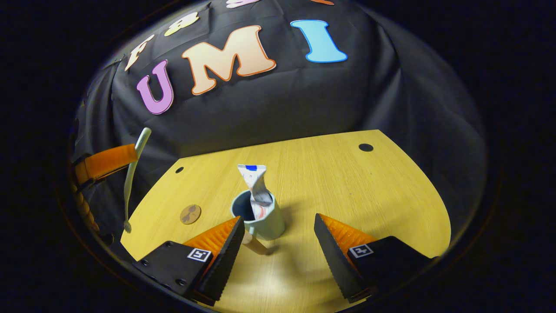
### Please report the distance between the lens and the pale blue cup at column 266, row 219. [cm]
19.5

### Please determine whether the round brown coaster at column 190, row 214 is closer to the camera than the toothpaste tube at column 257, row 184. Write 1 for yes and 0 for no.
0

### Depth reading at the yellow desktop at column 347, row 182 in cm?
32.8

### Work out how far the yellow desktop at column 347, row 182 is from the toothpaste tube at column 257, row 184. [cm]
24.6

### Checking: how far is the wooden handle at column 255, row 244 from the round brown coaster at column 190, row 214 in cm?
28.5

